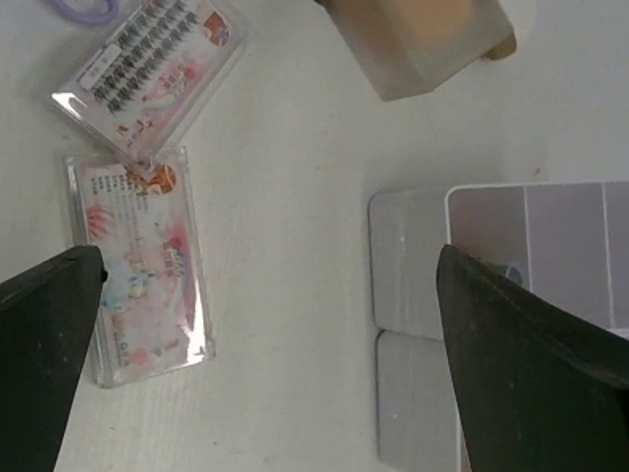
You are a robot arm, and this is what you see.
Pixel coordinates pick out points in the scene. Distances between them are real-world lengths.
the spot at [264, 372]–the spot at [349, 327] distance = 0.07 meters
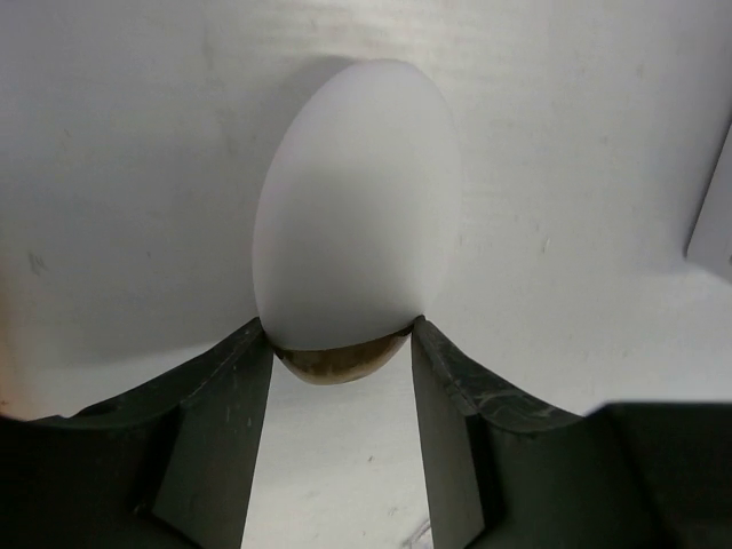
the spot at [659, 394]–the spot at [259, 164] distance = 0.24 meters
